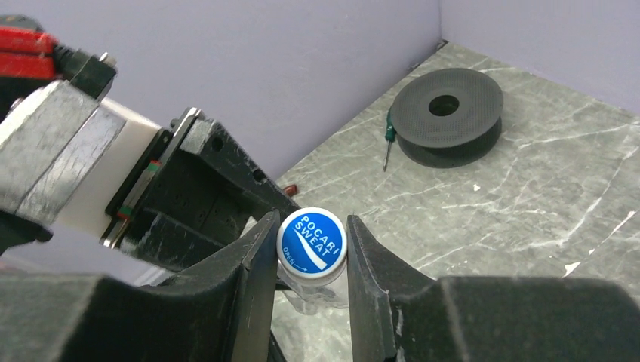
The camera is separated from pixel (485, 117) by 0.561 m.
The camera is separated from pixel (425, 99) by 0.632 m.
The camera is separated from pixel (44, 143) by 0.099 m.
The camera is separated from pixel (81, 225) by 0.142 m.
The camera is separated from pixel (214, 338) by 0.063 m.
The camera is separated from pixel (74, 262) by 0.622 m.
